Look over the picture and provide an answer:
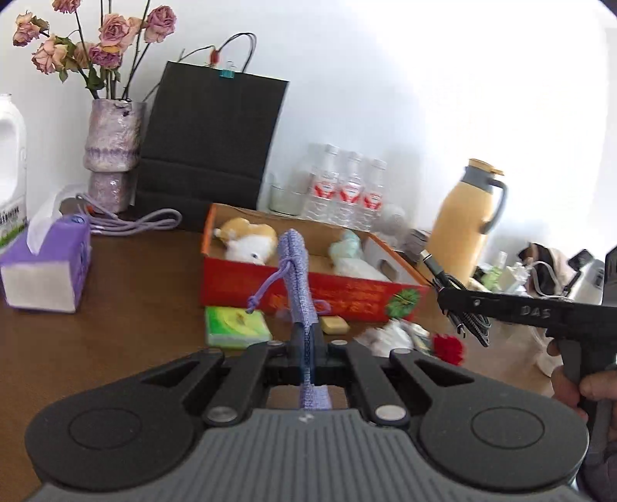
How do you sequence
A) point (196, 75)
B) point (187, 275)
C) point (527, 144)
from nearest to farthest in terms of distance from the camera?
1. point (187, 275)
2. point (196, 75)
3. point (527, 144)

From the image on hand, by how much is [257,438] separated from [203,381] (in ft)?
0.097

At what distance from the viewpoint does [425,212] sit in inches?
30.45

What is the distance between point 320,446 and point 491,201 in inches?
26.16

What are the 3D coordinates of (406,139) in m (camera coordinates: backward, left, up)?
(-0.667, -0.255, 0.306)

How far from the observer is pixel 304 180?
2.147ft

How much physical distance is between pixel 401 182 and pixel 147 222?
612mm

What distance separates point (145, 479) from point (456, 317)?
0.682 feet

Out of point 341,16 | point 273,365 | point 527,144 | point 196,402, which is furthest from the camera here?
point 527,144

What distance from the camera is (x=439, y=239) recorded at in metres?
0.615

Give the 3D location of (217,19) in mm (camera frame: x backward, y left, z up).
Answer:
(-446, 196, 524)

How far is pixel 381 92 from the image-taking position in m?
0.601

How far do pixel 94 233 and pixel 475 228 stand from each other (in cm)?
75.4

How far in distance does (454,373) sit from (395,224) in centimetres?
64.5

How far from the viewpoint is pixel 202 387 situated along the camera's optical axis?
2.81 inches

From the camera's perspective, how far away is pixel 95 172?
0.448 metres

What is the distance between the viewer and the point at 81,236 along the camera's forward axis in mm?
267

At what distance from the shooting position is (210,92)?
1.469 ft

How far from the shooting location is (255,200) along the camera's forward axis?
542 mm

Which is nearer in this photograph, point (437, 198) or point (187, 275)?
point (187, 275)

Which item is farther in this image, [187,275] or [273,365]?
[187,275]

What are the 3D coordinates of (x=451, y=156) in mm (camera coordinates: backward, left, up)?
(-715, -412, 290)

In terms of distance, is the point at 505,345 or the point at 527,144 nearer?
the point at 505,345
